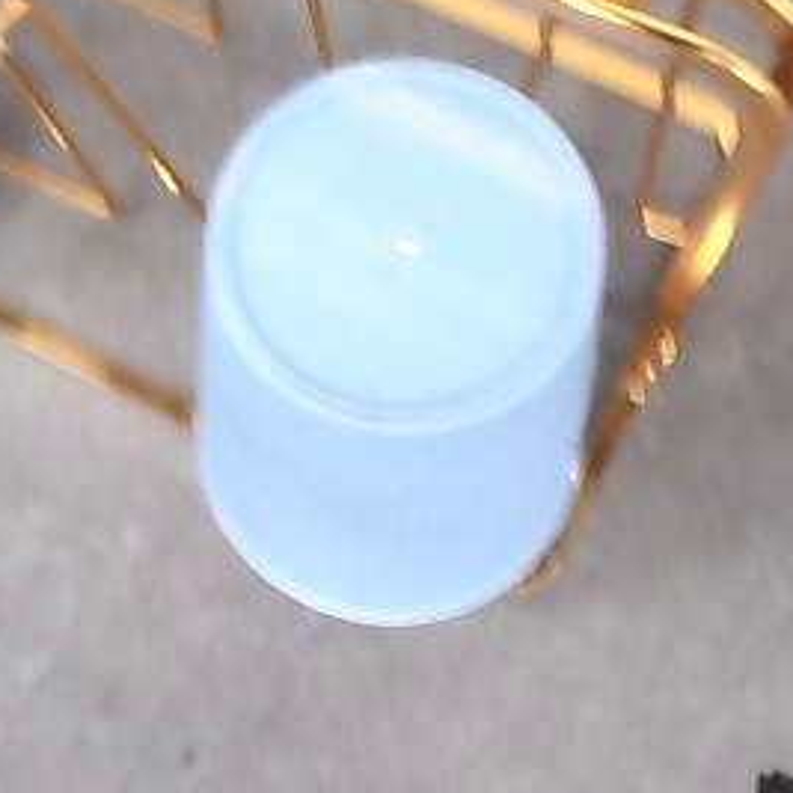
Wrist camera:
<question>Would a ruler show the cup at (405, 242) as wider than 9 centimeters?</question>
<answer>no</answer>
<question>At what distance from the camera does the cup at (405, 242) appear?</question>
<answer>The camera is 7.4 inches from the cup at (405, 242).</answer>
